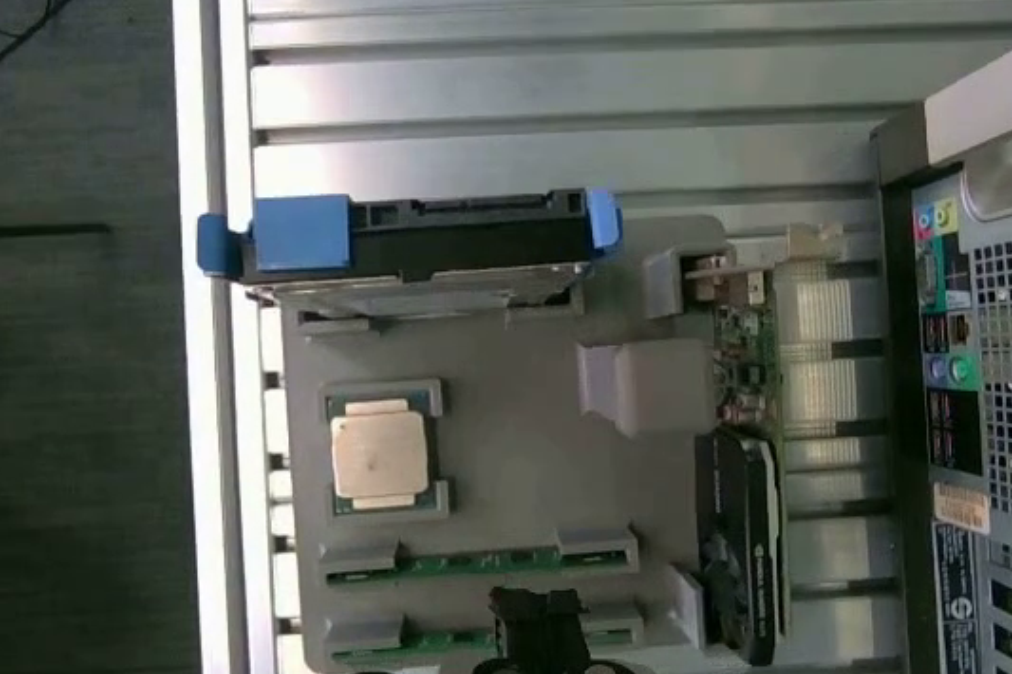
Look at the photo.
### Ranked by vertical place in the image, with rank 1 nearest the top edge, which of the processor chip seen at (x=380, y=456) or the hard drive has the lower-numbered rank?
the hard drive

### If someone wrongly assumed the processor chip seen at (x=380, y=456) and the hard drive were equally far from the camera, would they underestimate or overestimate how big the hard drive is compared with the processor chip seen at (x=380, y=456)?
overestimate

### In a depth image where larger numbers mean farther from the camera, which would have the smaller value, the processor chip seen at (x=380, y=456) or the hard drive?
the hard drive

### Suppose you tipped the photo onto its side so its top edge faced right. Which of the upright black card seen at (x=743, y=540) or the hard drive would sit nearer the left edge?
the upright black card

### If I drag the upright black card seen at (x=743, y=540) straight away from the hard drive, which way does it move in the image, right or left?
right

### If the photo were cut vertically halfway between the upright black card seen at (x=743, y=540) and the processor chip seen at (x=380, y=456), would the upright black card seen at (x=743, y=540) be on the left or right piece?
right

